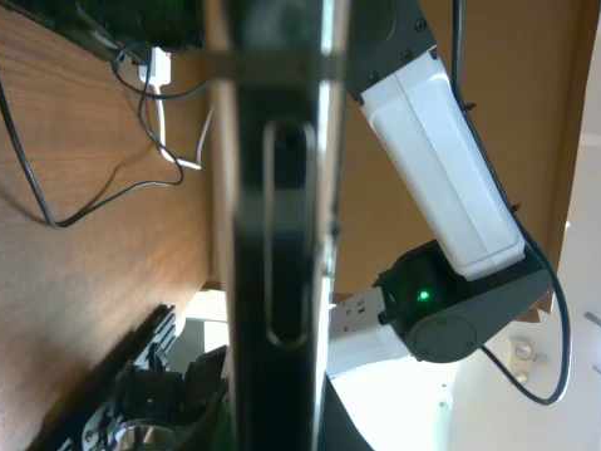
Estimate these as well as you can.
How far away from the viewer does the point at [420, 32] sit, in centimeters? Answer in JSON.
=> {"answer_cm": 24.5}
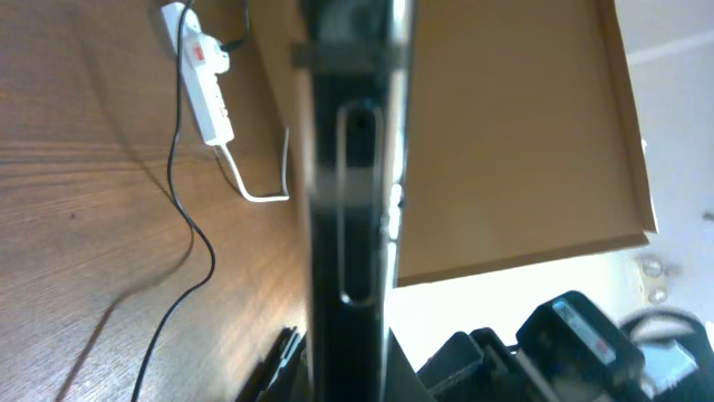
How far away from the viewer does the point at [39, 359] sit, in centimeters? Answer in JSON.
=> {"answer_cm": 25.3}
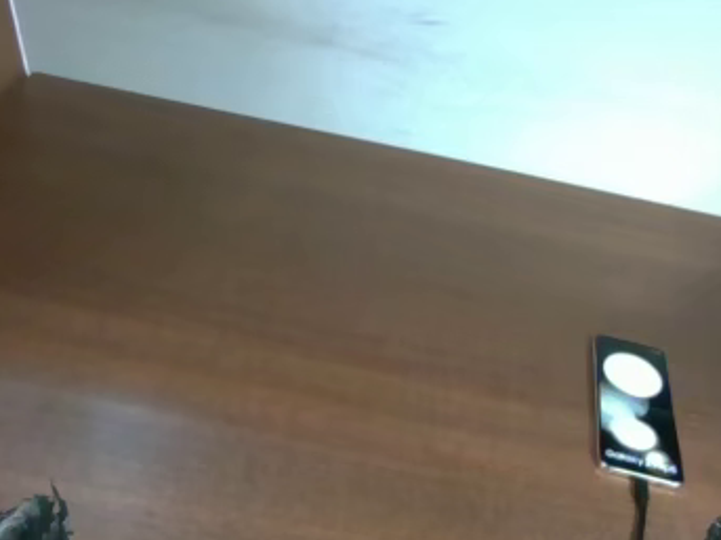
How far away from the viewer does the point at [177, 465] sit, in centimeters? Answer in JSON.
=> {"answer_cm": 49.3}
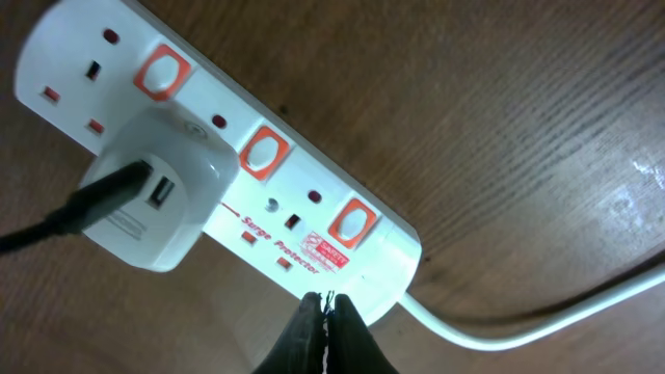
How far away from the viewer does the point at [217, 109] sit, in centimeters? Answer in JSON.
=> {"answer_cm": 15.0}
